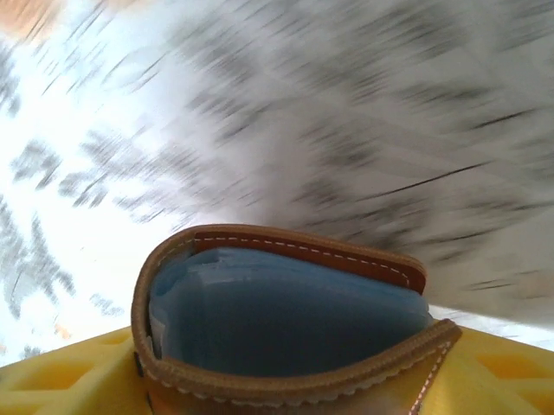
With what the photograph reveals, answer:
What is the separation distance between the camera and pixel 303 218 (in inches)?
4.02

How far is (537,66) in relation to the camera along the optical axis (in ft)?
0.224

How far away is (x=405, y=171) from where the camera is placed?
86 millimetres

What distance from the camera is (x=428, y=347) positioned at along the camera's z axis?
0.238ft

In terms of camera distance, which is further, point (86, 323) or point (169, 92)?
point (86, 323)

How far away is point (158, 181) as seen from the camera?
0.374 feet

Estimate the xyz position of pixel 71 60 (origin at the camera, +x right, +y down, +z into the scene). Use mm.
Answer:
(-65, -45, 104)

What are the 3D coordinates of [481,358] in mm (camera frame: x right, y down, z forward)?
(41, 31, 68)

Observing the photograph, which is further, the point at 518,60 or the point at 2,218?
the point at 2,218

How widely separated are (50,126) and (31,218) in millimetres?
52

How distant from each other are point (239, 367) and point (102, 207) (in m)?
0.086

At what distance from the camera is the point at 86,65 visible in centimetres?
10.3

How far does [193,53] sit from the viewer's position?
0.296 feet

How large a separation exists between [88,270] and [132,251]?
1.29 inches

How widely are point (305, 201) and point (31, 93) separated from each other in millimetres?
102

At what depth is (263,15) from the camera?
80 mm

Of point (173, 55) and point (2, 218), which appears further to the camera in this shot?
point (2, 218)
